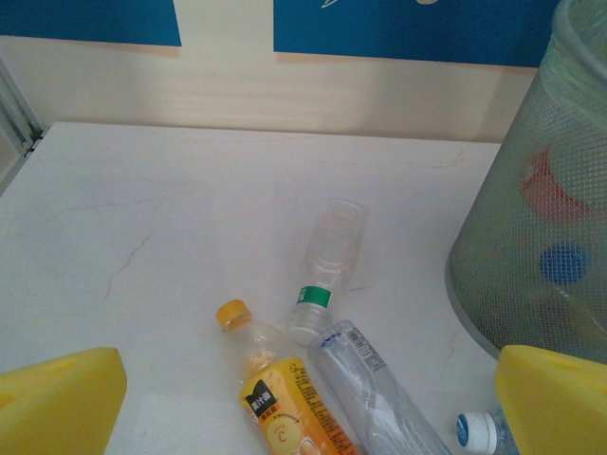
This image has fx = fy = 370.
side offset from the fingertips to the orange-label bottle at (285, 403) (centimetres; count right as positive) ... -1.6
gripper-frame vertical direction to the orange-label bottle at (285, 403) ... down
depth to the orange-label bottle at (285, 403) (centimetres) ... 28.5
